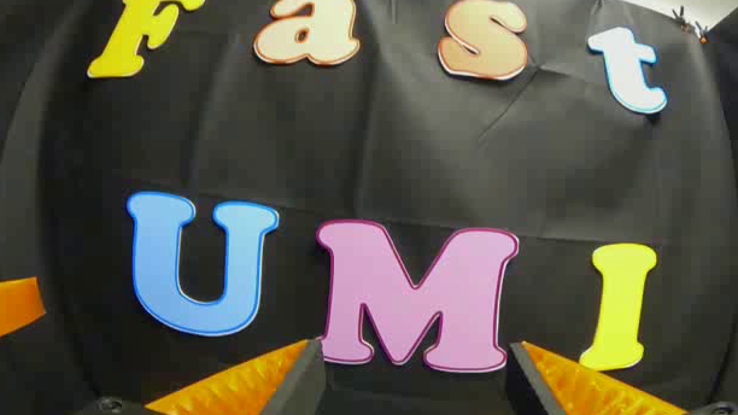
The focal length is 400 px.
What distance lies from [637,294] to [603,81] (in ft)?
1.696

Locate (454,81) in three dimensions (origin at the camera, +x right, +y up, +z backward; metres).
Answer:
(0.161, 0.275, -0.694)

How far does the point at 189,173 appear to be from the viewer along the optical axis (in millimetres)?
661

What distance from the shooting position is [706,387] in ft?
1.657

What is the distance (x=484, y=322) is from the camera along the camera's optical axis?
594 millimetres

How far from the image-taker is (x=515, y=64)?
698mm

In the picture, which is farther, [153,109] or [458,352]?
[153,109]

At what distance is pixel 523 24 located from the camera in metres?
0.726

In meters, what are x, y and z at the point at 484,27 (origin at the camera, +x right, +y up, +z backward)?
(0.242, 0.442, -0.725)

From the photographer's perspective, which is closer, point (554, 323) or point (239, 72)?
point (554, 323)

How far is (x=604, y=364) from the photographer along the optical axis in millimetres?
560

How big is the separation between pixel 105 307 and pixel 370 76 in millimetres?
741

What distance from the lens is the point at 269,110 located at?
695 mm

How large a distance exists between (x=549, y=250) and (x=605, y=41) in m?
0.602

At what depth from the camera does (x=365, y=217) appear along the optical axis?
0.642 meters

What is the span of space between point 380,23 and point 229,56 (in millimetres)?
328

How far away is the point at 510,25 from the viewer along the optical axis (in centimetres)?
72.4

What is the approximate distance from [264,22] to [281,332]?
0.708 m

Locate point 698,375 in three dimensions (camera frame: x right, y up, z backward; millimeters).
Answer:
(672, -434, -516)

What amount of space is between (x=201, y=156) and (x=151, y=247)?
0.215 m

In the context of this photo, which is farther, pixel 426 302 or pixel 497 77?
pixel 497 77
